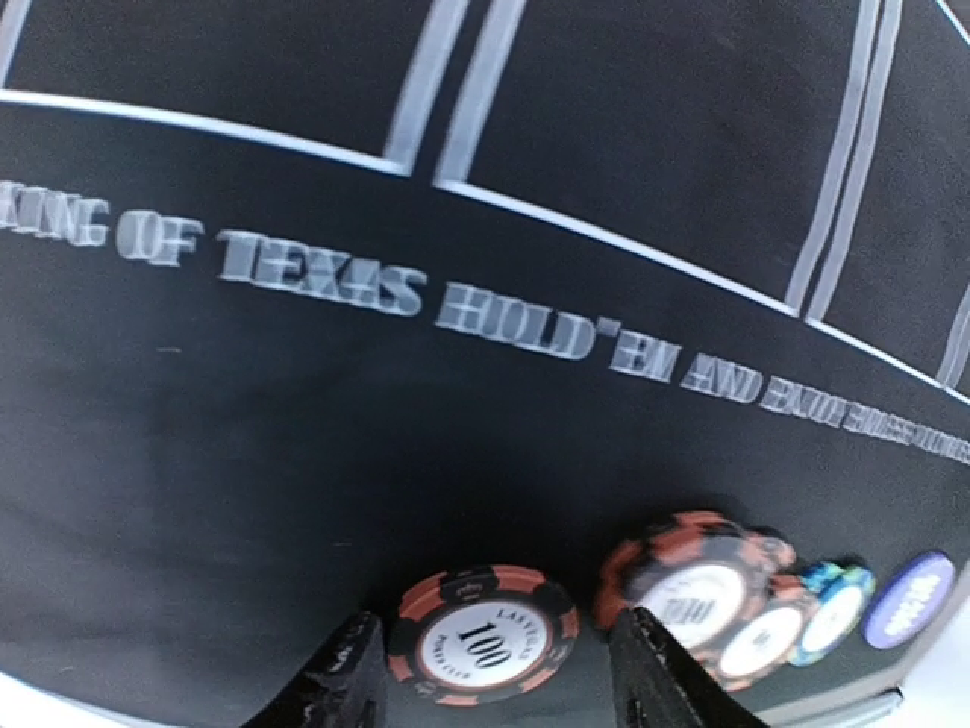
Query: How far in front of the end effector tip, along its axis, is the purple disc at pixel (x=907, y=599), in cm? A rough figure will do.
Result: Roughly 3 centimetres ahead of the tips.
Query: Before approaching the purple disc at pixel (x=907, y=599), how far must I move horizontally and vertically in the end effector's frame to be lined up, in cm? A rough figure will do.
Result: The sideways and vertical offset from the gripper's axis to the purple disc at pixel (x=907, y=599) is 16 centimetres to the right and 6 centimetres down.
